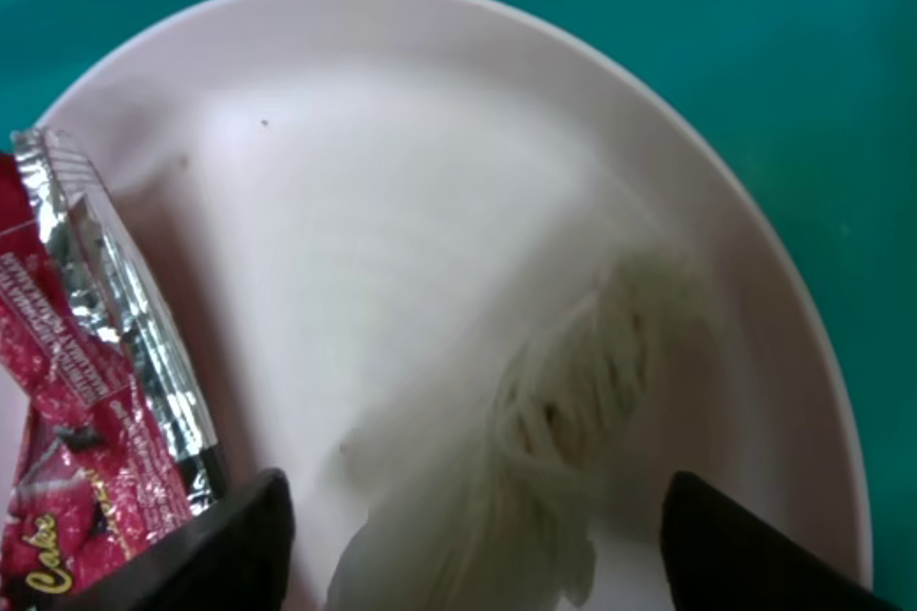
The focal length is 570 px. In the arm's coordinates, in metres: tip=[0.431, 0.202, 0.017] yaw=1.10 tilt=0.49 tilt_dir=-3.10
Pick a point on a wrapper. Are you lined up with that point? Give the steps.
Wrapper: pixel (29, 257)
Going straight down, the gripper lands at: (490, 479)
Offset right in the picture ~ -0.080 m
Offset up in the picture ~ 0.040 m
Picture right, in the arm's axes = (cos(yaw), sin(yaw)) = (cos(1.10), sin(1.10)) = (0.454, 0.891)
Picture up, in the arm's axes = (-sin(yaw), cos(yaw)) = (-0.891, 0.454)
Move = offset right * picture right + offset up * picture up = -0.080 * (0.454, 0.891) + 0.040 * (-0.891, 0.454) = (-0.072, -0.053) m
Target = tip + move = (0.431, 0.202) + (-0.072, -0.053) = (0.359, 0.149) m
Length of the move = sqrt((-0.072)**2 + (-0.053)**2) = 0.089 m
Lined up (within 0.02 m)? 0.089 >= 0.02, so no
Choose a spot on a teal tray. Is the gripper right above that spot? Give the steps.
Teal tray: pixel (854, 81)
Going straight down, the gripper lands at: (490, 479)
Offset right in the picture ~ 0.062 m
Offset up in the picture ~ 0.072 m
Picture right, in the arm's axes = (cos(yaw), sin(yaw)) = (cos(1.10), sin(1.10)) = (0.454, 0.891)
Picture up, in the arm's axes = (-sin(yaw), cos(yaw)) = (-0.891, 0.454)
Move = offset right * picture right + offset up * picture up = 0.062 * (0.454, 0.891) + 0.072 * (-0.891, 0.454) = (-0.036, 0.088) m
Target = tip + move = (0.431, 0.202) + (-0.036, 0.088) = (0.395, 0.290) m
Length of the move = sqrt((-0.036)**2 + 0.088**2) = 0.095 m
Lined up (within 0.02 m)? 0.095 >= 0.02, so no
